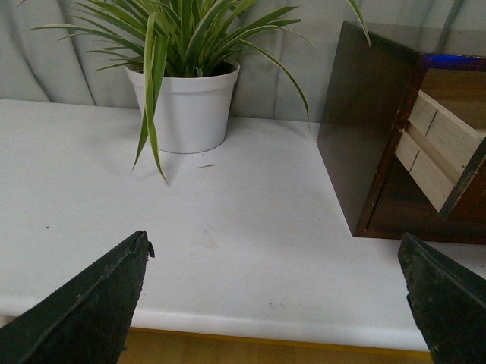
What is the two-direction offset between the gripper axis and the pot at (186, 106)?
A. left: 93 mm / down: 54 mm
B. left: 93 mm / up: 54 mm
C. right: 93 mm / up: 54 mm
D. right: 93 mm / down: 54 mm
A
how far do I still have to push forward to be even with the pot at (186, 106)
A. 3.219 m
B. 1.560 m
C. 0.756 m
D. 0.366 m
D
